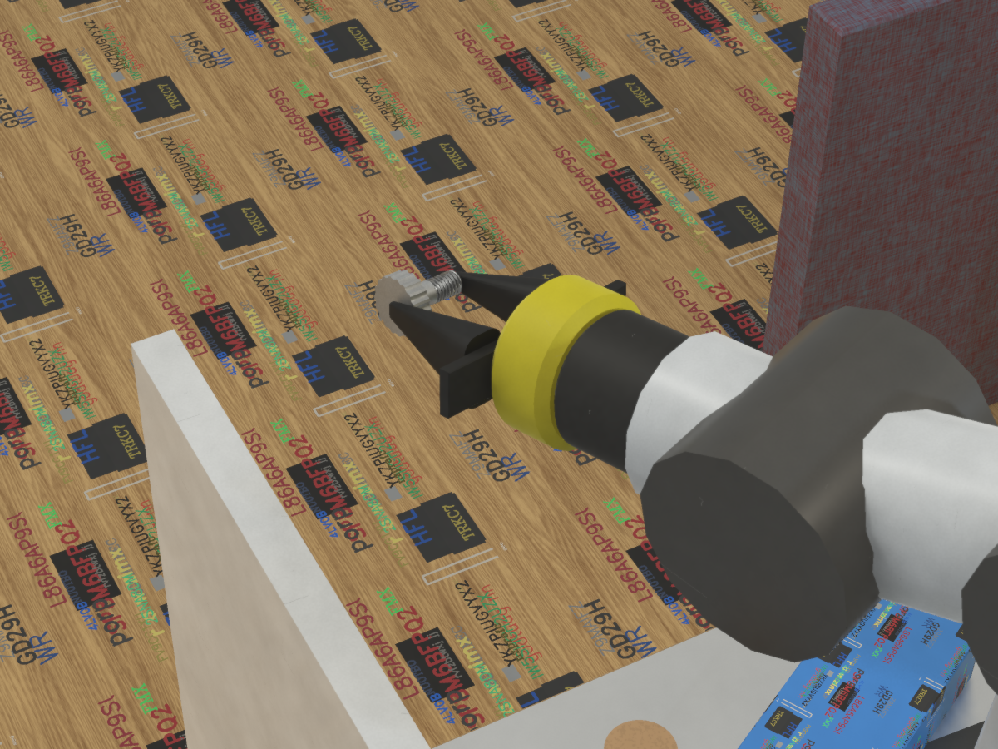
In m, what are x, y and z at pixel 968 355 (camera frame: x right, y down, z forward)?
(0.544, -0.022, 2.647)

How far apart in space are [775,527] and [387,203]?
2.171 metres

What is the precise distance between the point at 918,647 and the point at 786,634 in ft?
1.380

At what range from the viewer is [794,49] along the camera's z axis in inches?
127.31

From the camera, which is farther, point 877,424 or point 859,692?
point 859,692

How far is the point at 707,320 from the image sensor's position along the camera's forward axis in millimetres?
2843

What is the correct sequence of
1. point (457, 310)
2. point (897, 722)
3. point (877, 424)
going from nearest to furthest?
point (877, 424) → point (897, 722) → point (457, 310)

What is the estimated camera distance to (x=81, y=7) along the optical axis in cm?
327.9

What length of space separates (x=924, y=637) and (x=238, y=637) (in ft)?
1.535

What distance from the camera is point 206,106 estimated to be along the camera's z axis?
312.5 cm

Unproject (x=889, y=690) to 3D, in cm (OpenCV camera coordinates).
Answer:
(21.6, 17.4, 126.1)

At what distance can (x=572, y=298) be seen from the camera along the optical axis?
96.1 centimetres

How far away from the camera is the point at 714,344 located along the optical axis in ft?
3.035

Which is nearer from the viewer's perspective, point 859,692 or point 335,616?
point 335,616

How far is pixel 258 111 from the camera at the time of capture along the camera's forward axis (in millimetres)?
3118

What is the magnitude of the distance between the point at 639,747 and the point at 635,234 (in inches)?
81.23

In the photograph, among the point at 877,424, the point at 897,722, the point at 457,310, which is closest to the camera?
the point at 877,424

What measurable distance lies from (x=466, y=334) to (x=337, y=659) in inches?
6.76

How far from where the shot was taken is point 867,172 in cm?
232.9

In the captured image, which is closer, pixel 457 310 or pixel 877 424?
pixel 877 424

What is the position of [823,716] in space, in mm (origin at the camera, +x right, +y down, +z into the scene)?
(177, 187, 1249)

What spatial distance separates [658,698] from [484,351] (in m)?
0.404

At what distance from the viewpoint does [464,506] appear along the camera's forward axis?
262.2 centimetres
